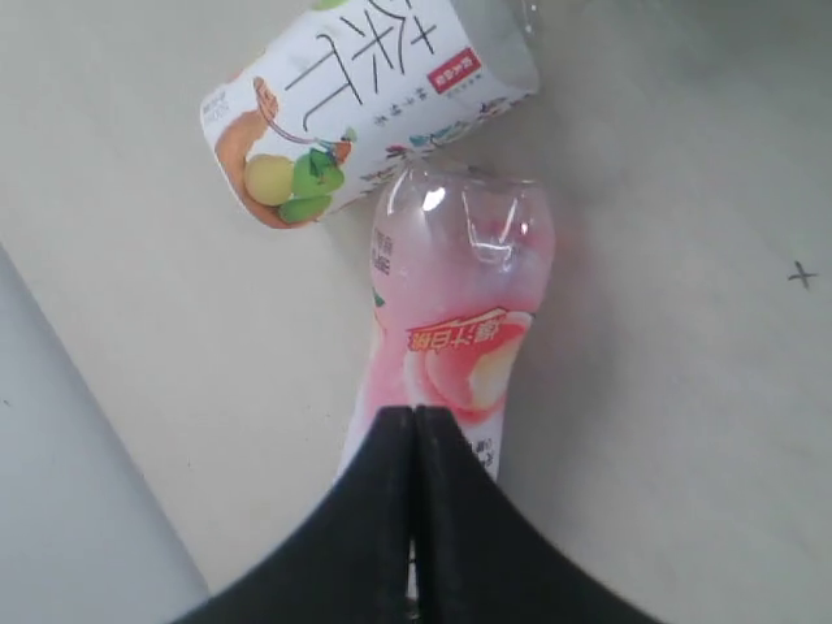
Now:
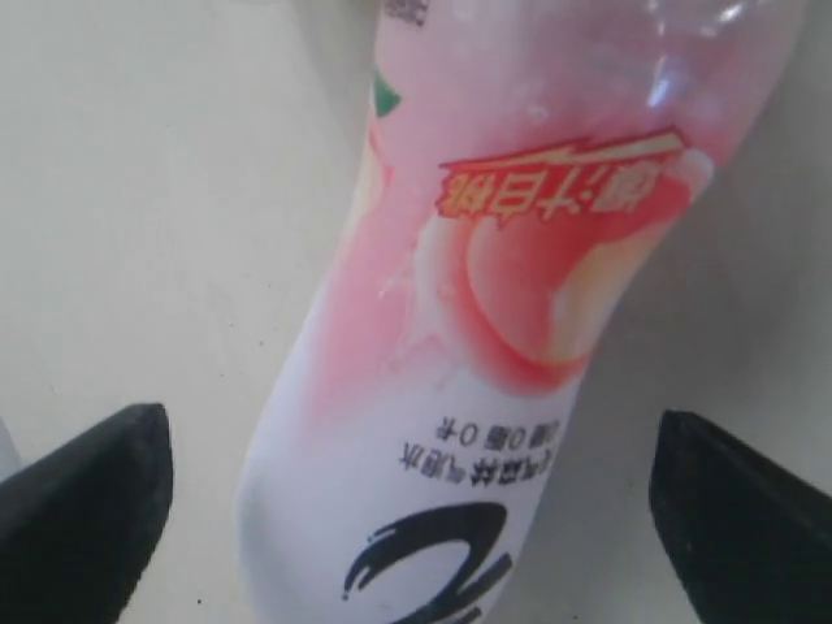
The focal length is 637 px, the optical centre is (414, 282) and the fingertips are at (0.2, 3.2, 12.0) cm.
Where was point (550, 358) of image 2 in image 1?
[474, 407]
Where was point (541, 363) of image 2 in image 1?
[470, 410]
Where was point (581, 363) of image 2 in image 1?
[495, 408]
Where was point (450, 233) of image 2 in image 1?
[416, 357]
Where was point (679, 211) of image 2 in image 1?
[520, 335]
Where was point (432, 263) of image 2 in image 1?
[411, 371]
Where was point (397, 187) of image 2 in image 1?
[390, 338]
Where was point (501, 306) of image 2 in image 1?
[445, 386]
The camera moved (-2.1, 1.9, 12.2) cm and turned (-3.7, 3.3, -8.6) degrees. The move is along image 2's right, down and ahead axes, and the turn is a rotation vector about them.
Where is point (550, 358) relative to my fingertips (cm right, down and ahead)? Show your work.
Same point in image 1: (474, 407)
Lens distortion: small
Without the rotation = (474, 407) rotated by (3.7, -3.3, 8.6) degrees = (421, 369)
Parallax in x = 421 − 550 = -129 px
Pixels from centre = 421 − 414 = 7 px
Depth = (focal length × move right − pixels from centre × move ahead) ÷ parallax = (637 × (-2.1) − 7 × 12.2) ÷ (-129) = (-1337.7 − 85.4) ÷ (-129) = -1423.1 ÷ (-129) = 11.0 cm
Right of the camera = (x − centre x) × depth ÷ focal length = (550 − 414) × 11.0 ÷ 637 = 2.3 cm
Down from the camera = (y − centre y) × depth ÷ focal length = (358 − 282) × 11.0 ÷ 637 = 1.3 cm
Offset = (right, down, depth) − fingertips = (2.3, 1.3, 11.0) − (0.2, 3.2, 12.0) = (2.1, -1.9, -1.0) cm
Between the fingers? no
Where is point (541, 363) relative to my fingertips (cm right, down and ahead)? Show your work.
Same point in image 1: (470, 410)
Lens distortion: small
Without the rotation = (470, 410) rotated by (3.7, -3.3, 8.6) degrees = (416, 372)
Parallax in x = 416 − 541 = -125 px
Pixels from centre = 416 − 414 = 2 px
Depth = (focal length × move right − pixels from centre × move ahead) ÷ parallax = (637 × (-2.1) − 2 × 12.2) ÷ (-125) = (-1337.7 − 24.4) ÷ (-125) = -1362.1 ÷ (-125) = 10.9 cm
Right of the camera = (x − centre x) × depth ÷ focal length = (541 − 414) × 10.9 ÷ 637 = 2.2 cm
Down from the camera = (y − centre y) × depth ÷ focal length = (363 − 282) × 10.9 ÷ 637 = 1.4 cm
Offset = (right, down, depth) − fingertips = (2.2, 1.4, 10.9) − (0.2, 3.2, 12.0) = (2.0, -1.8, -1.1) cm
Between the fingers? no
